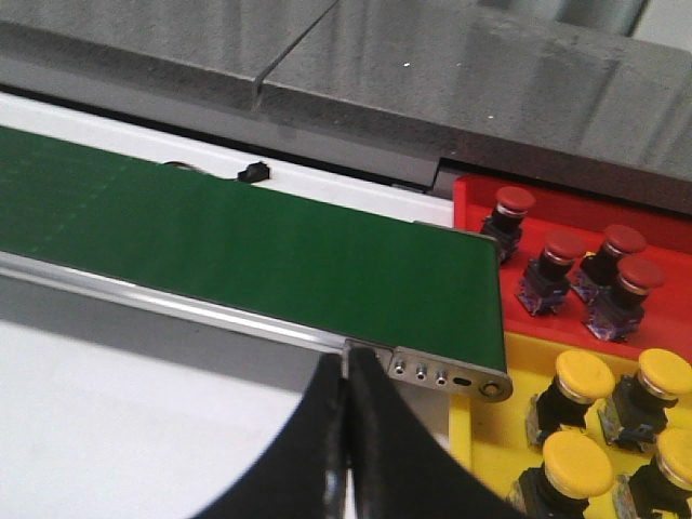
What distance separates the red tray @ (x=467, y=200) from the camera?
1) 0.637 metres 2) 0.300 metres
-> 1)
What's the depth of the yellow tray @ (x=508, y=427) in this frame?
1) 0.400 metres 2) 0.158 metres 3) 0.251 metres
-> 1)
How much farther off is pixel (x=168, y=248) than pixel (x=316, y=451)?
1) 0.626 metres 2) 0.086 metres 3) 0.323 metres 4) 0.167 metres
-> 3)
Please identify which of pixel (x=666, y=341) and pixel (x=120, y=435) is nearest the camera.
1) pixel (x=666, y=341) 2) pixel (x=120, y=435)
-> 2)
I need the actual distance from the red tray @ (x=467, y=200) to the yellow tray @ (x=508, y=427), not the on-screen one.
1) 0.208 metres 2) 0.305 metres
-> 2)
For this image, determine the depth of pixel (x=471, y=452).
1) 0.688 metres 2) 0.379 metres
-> 2)
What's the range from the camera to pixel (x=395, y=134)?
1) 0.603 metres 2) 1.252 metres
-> 1)
